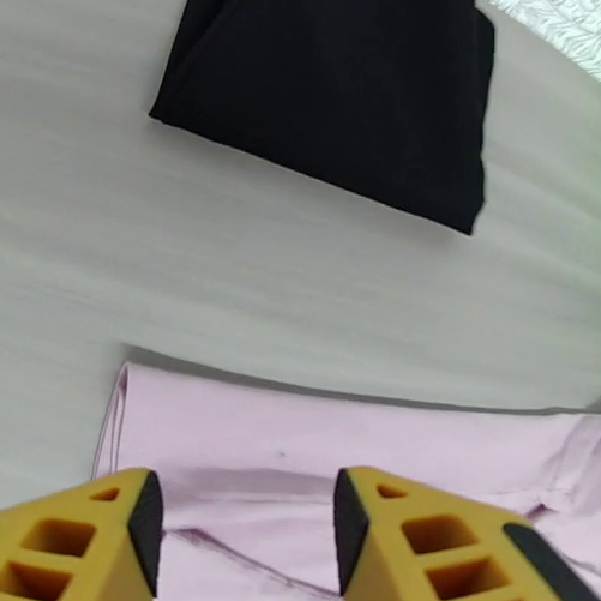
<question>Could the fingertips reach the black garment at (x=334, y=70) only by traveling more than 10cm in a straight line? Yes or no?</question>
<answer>Yes.</answer>
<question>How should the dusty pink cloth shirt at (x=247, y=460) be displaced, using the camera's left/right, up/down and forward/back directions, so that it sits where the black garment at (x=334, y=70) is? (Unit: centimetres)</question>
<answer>right: 5.5 / up: 22.8 / forward: 3.3</answer>
